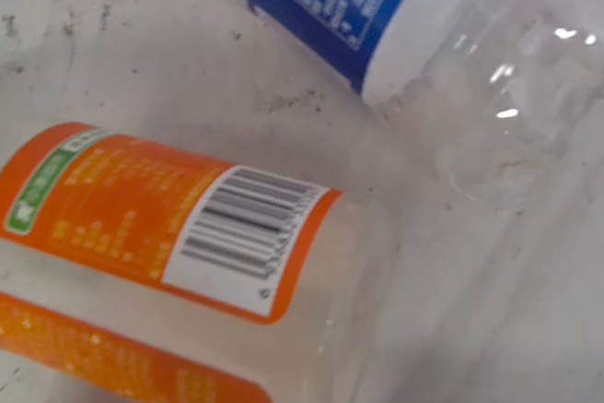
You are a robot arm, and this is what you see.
- Is the barcode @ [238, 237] narrower than 2 inches or not? (Y/N)
- Y.
- Imagine sliding the barcode @ [238, 237] to where the bottle @ [153, 268] is: how far left/right, up/down and forward/back does it go, by the camera's axes? Measure in inches.
- Left by 0.7 inches, down by 0.2 inches, back by 0.0 inches.
